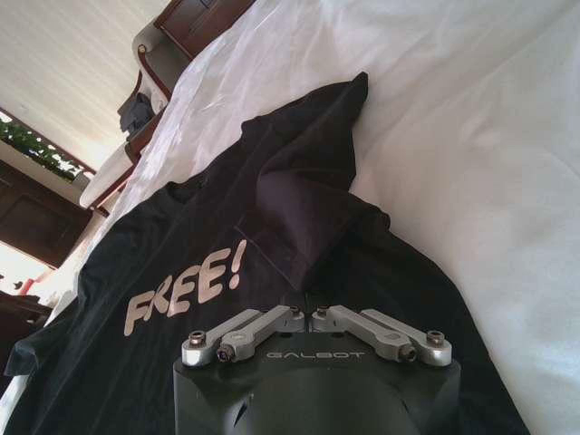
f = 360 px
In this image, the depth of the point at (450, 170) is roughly 20.3 cm.
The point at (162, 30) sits 272.6 cm from the camera.
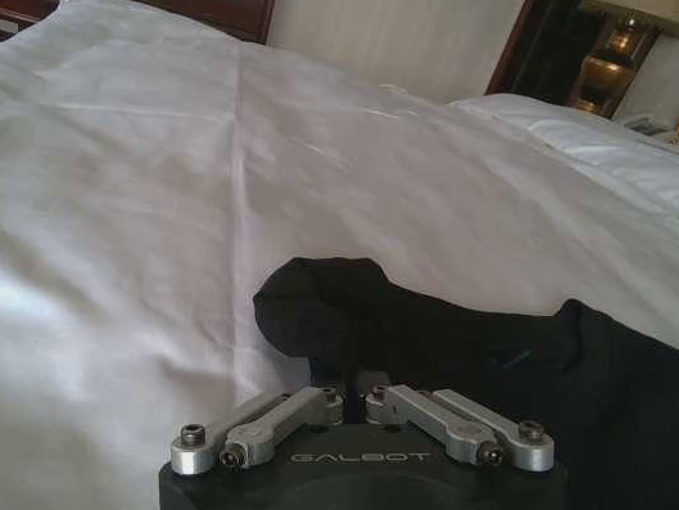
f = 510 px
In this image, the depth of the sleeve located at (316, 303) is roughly 23.7 cm.
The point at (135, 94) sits 54.1 cm from the camera.
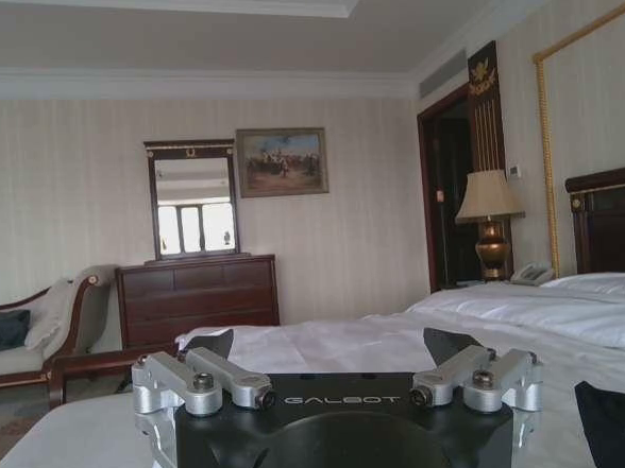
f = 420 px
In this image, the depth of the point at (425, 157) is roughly 398.3 cm.
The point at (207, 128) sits 364.0 cm from the camera.
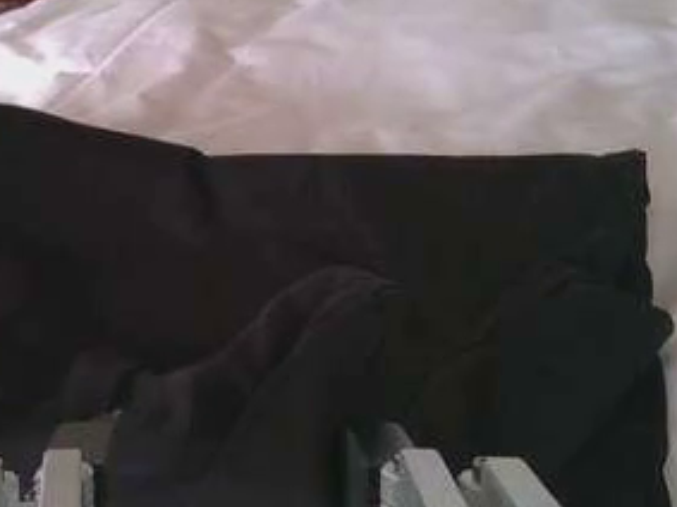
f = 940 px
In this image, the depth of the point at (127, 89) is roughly 64.3 cm.
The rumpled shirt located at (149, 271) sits 41.4 cm from the camera.
